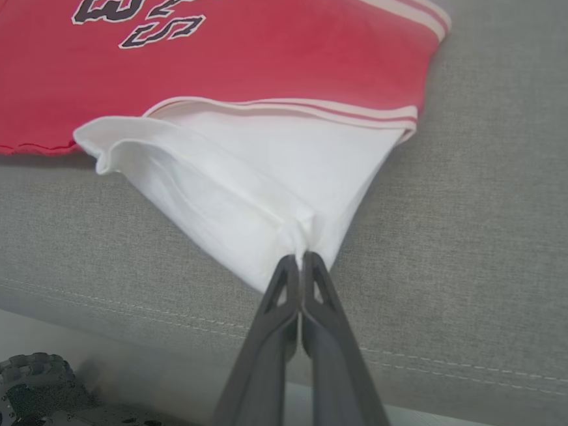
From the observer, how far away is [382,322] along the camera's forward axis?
14.3cm

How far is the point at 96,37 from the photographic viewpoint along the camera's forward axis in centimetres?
24.7

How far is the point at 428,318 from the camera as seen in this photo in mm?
138

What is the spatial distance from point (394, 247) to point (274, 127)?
8.1 centimetres

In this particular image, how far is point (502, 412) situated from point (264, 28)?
227 mm

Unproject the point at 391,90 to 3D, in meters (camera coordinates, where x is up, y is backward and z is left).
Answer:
(0.058, -0.155, -0.051)

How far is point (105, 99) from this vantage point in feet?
0.693

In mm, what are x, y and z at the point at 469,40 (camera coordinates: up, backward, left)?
(92, -171, -99)

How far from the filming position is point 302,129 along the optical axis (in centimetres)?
15.6

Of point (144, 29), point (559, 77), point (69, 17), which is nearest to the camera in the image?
point (559, 77)

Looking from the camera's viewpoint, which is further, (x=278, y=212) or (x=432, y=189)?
(x=432, y=189)

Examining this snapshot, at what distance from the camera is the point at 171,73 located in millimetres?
203

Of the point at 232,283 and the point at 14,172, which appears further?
the point at 14,172

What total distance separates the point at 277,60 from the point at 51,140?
158 mm

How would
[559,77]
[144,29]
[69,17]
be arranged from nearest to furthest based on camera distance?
[559,77] < [144,29] < [69,17]

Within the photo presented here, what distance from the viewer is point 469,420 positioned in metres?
0.128

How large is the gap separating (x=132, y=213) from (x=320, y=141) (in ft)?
0.406

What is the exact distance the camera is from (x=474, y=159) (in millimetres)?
151

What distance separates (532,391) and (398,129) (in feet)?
0.406

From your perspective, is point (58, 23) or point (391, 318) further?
point (58, 23)

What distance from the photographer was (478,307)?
0.439 feet

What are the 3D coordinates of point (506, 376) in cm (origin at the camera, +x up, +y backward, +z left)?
(-6.8, -12.5, -9.2)

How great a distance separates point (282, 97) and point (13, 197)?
212 mm
